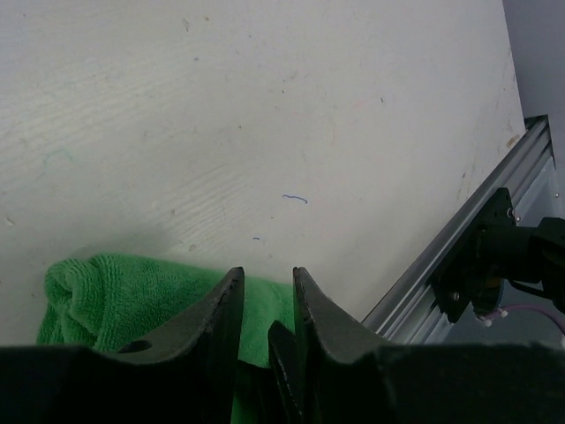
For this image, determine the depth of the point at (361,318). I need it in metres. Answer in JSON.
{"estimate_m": 0.311}
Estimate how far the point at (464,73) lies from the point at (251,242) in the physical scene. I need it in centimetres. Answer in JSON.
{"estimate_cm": 34.3}
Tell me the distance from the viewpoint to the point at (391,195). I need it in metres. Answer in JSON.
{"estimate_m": 0.329}
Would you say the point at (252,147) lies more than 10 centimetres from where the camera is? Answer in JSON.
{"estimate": true}
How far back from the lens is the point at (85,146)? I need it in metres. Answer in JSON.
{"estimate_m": 0.177}
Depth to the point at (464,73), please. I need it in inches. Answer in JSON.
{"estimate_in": 15.9}
